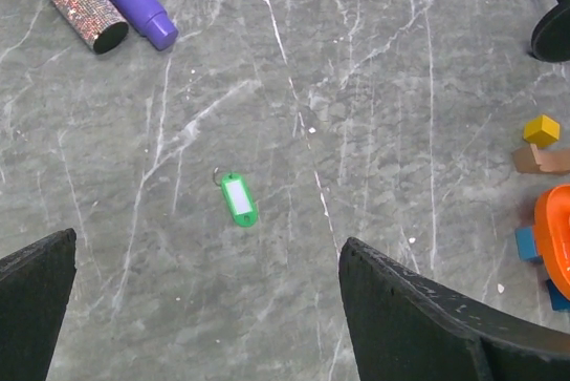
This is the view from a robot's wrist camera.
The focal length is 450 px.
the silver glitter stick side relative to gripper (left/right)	left
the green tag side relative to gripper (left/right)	right
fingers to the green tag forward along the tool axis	15.2cm
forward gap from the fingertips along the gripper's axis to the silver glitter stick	27.4cm
